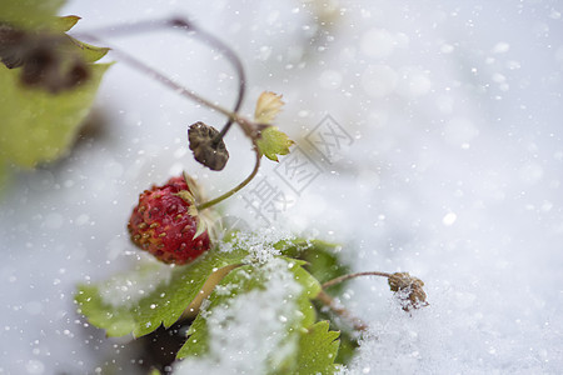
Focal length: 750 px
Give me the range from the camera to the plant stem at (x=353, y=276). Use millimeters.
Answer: The depth is 116 millimeters.
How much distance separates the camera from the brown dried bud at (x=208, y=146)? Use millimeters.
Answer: Estimated at 108 millimeters.
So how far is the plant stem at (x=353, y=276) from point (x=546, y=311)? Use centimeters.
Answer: About 2.9 centimeters, straight-line.
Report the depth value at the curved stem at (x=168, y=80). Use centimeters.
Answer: The depth is 12.9 centimeters.
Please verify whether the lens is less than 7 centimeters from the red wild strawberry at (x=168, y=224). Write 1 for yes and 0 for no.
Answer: 0
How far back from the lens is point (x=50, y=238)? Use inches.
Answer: The depth is 4.7 inches.
